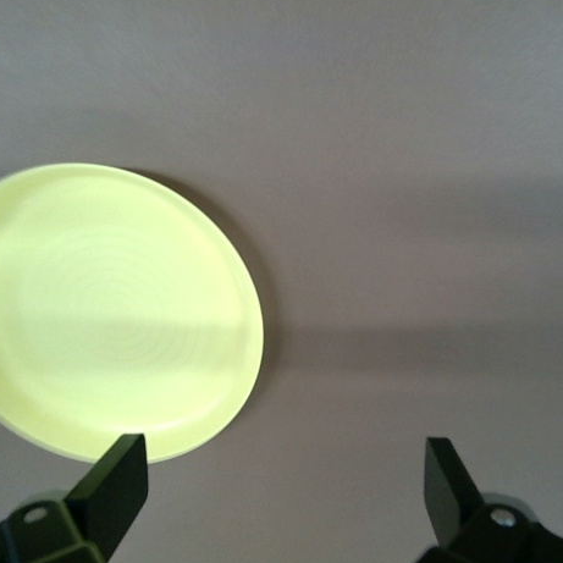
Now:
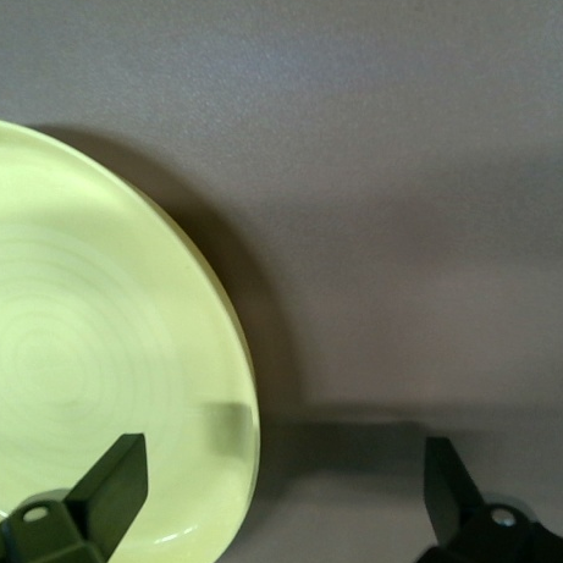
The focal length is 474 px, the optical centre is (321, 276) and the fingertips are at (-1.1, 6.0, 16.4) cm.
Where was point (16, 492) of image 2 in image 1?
[78, 398]
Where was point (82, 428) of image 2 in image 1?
[134, 353]
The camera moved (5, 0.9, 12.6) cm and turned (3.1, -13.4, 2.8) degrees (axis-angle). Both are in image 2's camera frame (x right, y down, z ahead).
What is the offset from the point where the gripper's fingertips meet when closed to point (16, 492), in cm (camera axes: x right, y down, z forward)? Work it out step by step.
In image 1: (78, 398)
Lens distortion: small
Without the rotation = (78, 398) rotated by (-3.1, 13.4, -2.8) degrees = (209, 423)
Parallax in x = 209 − 16 = 193 px
Pixels from centre = 209 − 321 = -112 px
Depth = (focal length × move right − pixels from centre × move ahead) / parallax = (474 × 5 − (-112) × 12.6) / 193 = (2370 − (-1411.2)) / 193 = 3781.2 / 193 = 19.6 cm
Right of the camera ≈ -12.8 cm
Down from the camera ≈ 9.1 cm
From the fingertips = (right, down, depth) − fingertips = (-12.8, 9.1, 19.6) − (-1.1, 6.0, 16.4) = (-11.7, 3.1, 3.2) cm
Between the fingers? no
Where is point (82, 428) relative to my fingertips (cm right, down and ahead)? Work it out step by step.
In image 1: (134, 353)
Lens distortion: small
Without the rotation = (134, 353) rotated by (-3.1, 13.4, -2.8) degrees = (256, 380)
Parallax in x = 256 − 82 = 174 px
Pixels from centre = 256 − 321 = -65 px
Depth = (focal length × move right − pixels from centre × move ahead) / parallax = (474 × 5 − (-65) × 12.6) / 174 = (2370 − (-819)) / 174 = 3189 / 174 = 18.3 cm
Right of the camera = (x − centre x) × depth / focal length = (82 − 321) × 18.3 / 474 = -9.2 cm
Down from the camera = (y − centre y) × depth / focal length = (428 − 276) × 18.3 / 474 = 5.9 cm
From the fingertips = (right, down, depth) − fingertips = (-9.2, 5.9, 18.3) − (-1.1, 6.0, 16.4) = (-8.1, -0.1, 1.9) cm
Between the fingers? no
